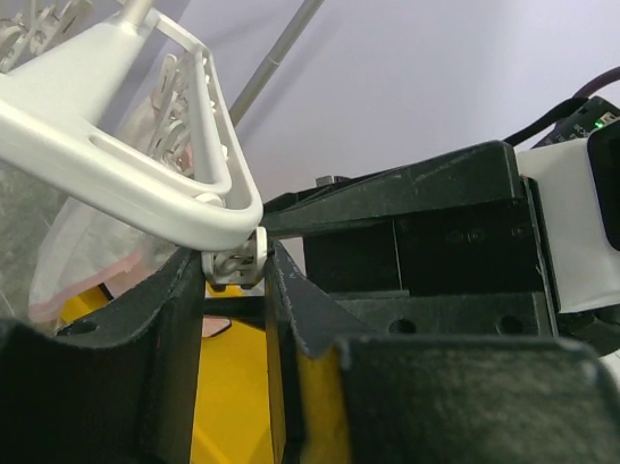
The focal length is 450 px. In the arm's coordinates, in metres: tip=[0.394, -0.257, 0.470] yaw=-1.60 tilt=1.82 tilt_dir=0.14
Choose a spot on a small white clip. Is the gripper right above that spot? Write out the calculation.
Small white clip: at (236, 260)
Spot straight below the gripper: (237, 247)
Offset right in the picture ≈ 0.000 m
Offset up in the picture ≈ -0.005 m
Picture right, in the arm's axes = (cos(yaw), sin(yaw)) = (cos(-1.60), sin(-1.60)) = (-0.029, -1.000)
Picture up, in the arm's axes = (-sin(yaw), cos(yaw)) = (1.000, -0.029)
Move = offset right · picture right + offset up · picture up = 0.000 · (-0.029, -1.000) + (-0.005) · (1.000, -0.029) = (-0.005, 0.000) m
Target = tip + move = (0.394, -0.257) + (-0.005, 0.000) = (0.389, -0.257) m
Length of the move = √((-0.005)² + 0.000²) = 0.005 m
Lined up (within 0.02 m)? 0.005 < 0.02, so yes
